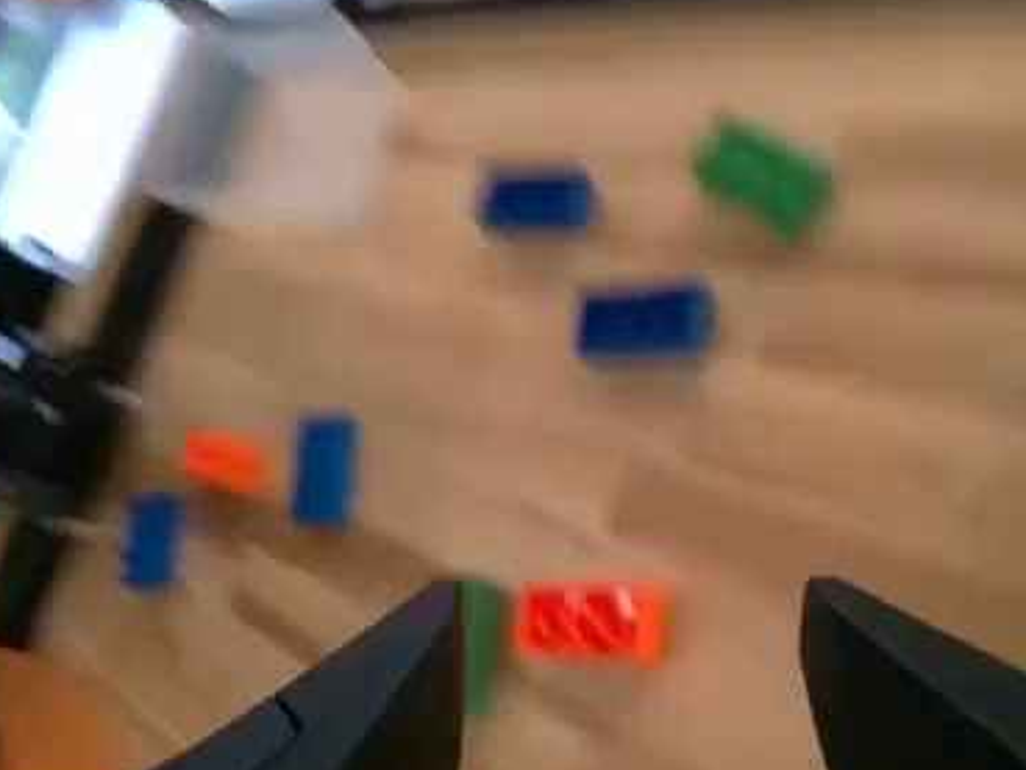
The span of the orange block at (582, 621) from edge to edge is 0.032 meters.
A gripper closing on the stud-up green brick at (760, 176) needs an opening of about 0.033 meters.
The estimated distance from the green block at (482, 599) to the stud-up green brick at (760, 176) is 0.237 meters.
